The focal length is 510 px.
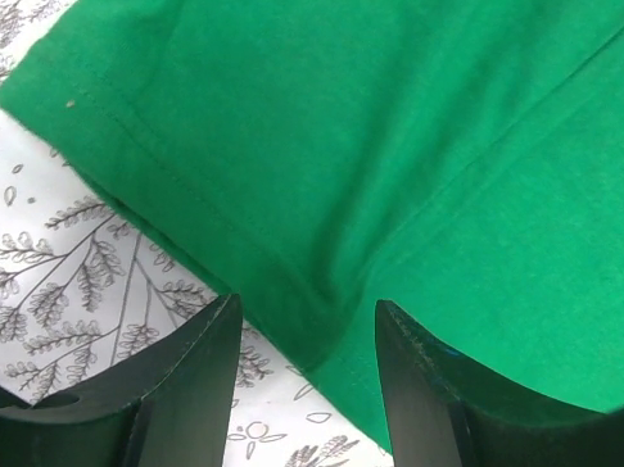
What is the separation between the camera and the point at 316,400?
7.43 inches

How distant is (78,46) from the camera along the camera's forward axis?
11.9cm

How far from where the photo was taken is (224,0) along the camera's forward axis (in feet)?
0.441

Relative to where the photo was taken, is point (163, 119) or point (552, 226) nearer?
point (163, 119)

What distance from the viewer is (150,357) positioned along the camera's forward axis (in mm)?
96

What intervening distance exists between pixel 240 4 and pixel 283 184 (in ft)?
0.166

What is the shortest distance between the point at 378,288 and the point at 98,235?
9.2 centimetres

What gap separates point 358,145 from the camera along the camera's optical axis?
0.150 m

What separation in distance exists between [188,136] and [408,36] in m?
0.068

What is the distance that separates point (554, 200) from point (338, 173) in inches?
2.89

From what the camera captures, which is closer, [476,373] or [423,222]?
[476,373]

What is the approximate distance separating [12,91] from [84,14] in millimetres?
25

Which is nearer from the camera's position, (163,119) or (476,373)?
(476,373)

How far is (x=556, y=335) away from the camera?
18.6cm

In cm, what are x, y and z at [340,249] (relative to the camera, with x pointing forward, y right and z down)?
(16.0, 0.9, 0.5)

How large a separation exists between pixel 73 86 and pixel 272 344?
10.2 cm

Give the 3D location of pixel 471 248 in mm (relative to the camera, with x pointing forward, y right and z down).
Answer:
(169, 54, 5)

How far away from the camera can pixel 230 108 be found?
14.4 cm

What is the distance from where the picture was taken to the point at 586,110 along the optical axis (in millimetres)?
155

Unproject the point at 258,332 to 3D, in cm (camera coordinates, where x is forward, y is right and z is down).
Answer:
(17.6, -1.9, 3.5)

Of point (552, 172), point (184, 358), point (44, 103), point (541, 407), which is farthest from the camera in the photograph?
point (552, 172)

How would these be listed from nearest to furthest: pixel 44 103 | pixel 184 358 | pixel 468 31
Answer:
pixel 184 358, pixel 44 103, pixel 468 31

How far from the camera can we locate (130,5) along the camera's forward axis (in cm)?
12.0
